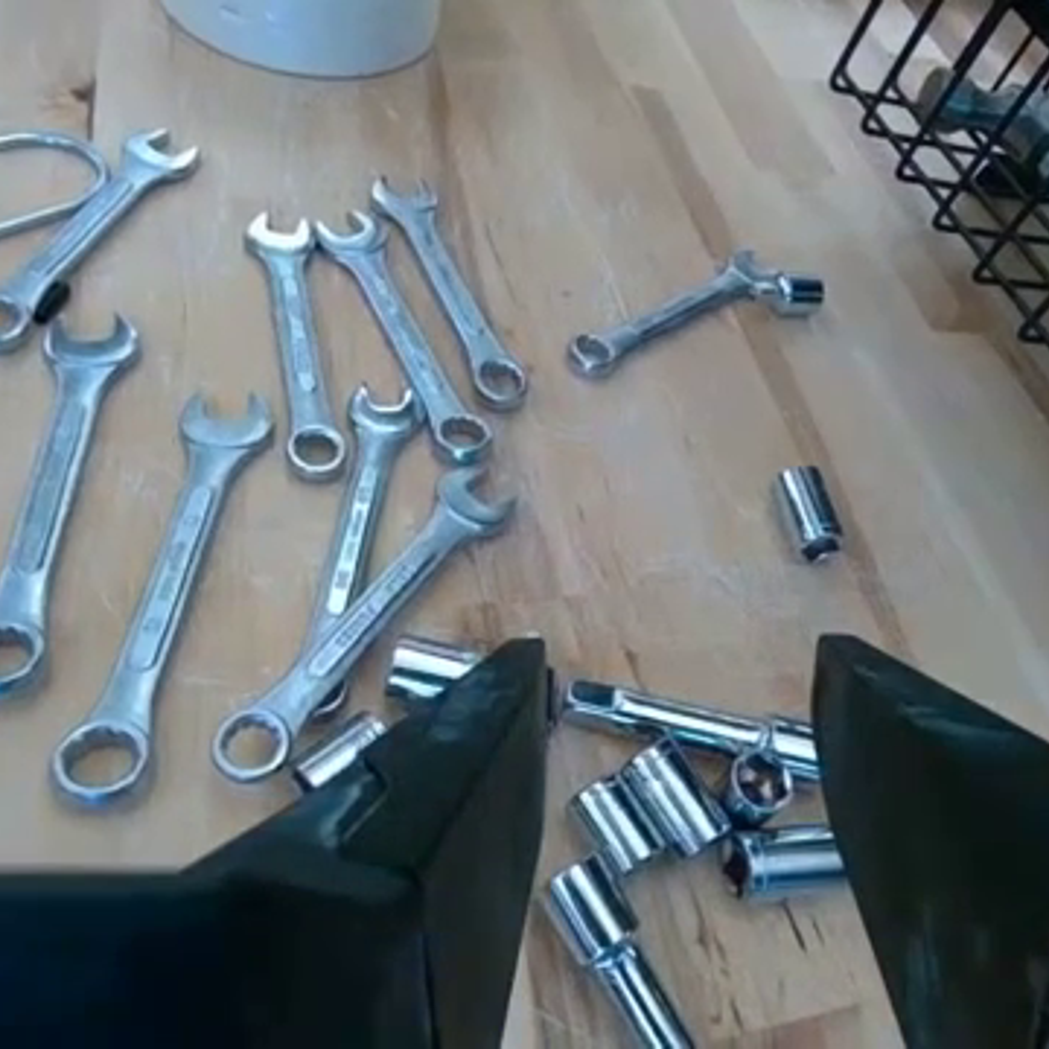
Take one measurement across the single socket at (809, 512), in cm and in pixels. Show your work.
True size ≈ 2.9 cm
Edges: (794, 468), (824, 557)
Size in pixels = √((824 - 794)² + (557 - 468)²) = 94 px
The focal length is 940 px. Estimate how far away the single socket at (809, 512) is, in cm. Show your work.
Distance from the camera = focal length × true size / size in pixels = 940 × 2.9 / 94 = 29.0 cm
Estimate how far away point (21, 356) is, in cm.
26.0
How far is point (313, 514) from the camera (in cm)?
25.4
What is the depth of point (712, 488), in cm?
29.6
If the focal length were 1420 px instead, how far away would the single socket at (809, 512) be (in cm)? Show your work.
Distance from the camera = focal length × true size / size in pixels = 1420 × 2.9 / 94 = 43.8 cm
